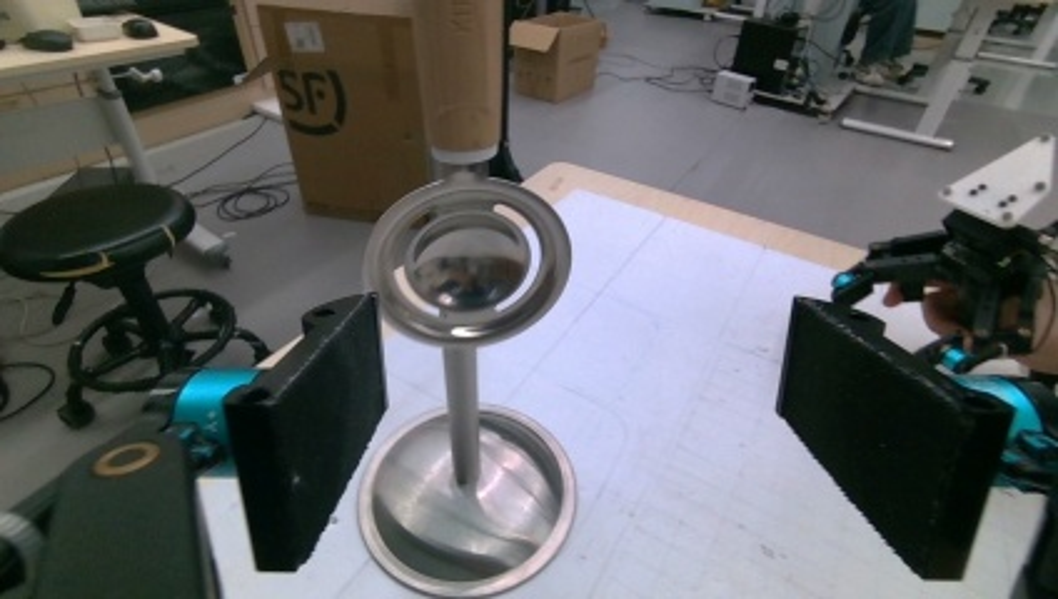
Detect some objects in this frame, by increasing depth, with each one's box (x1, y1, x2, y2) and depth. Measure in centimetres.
- metal bowl: [359, 407, 576, 597], 33.8 cm
- black round stool: [0, 185, 269, 429], 93.5 cm
- black computer mouse: [20, 30, 72, 52], 113.6 cm
- white power box: [67, 17, 122, 42], 118.8 cm
- black computer mouse: [122, 17, 157, 40], 123.3 cm
- large cardboard box: [260, 5, 429, 220], 154.6 cm
- small cardboard box: [509, 12, 606, 102], 275.0 cm
- black computer tower: [731, 20, 798, 95], 290.4 cm
- white power box: [711, 70, 756, 110], 296.7 cm

